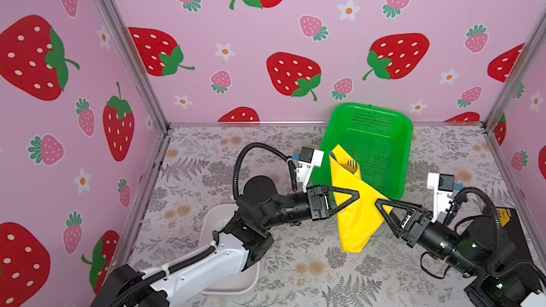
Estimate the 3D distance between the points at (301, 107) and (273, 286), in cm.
60.9
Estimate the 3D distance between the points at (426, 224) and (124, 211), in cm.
88.0
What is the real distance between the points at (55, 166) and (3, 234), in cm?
17.2
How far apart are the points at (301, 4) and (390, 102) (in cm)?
46.7
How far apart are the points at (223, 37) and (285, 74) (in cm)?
22.2
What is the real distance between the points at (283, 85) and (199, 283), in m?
0.775
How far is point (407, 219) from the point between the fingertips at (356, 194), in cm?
11.2
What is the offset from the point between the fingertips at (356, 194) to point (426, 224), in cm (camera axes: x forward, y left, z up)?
-8.9, -11.0, -4.2
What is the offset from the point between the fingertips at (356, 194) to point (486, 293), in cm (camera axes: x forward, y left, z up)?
-13.2, -19.2, -14.6
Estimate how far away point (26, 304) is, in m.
0.665
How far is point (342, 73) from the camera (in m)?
1.122
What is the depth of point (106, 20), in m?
0.936
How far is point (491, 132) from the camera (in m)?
1.276
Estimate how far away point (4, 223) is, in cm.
62.0
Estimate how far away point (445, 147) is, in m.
1.181
